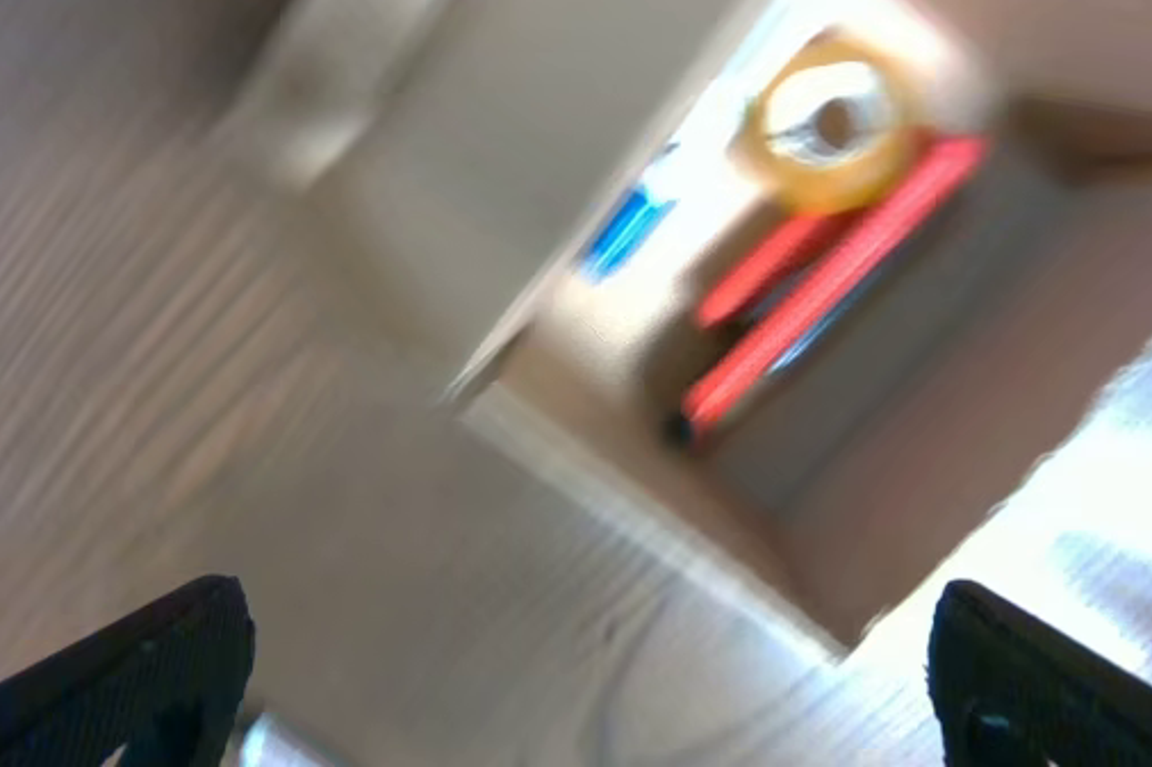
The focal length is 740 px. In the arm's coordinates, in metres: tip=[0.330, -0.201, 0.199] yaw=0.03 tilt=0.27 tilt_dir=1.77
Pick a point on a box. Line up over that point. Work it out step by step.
Box: pixel (1068, 60)
Going straight down, the gripper lands at: (597, 347)
Error right in the picture ≈ 0.146 m
Error up in the picture ≈ 0.102 m
Picture right, in the arm's axes = (cos(yaw), sin(yaw)) = (cos(0.03), sin(0.03)) = (1.000, 0.030)
Picture up, in the arm's axes = (-sin(yaw), cos(yaw)) = (-0.030, 1.000)
Move = error right · picture right + error up · picture up = 0.146 · (1.000, 0.030) + 0.102 · (-0.030, 1.000) = (0.143, 0.106) m
Target = tip + move = (0.330, -0.201) + (0.143, 0.106) = (0.473, -0.095) m
Length of the move = √(0.143² + 0.106²) = 0.178 m
Lined up to begin with (within 0.02 m)? 0.178 ≥ 0.02, so no
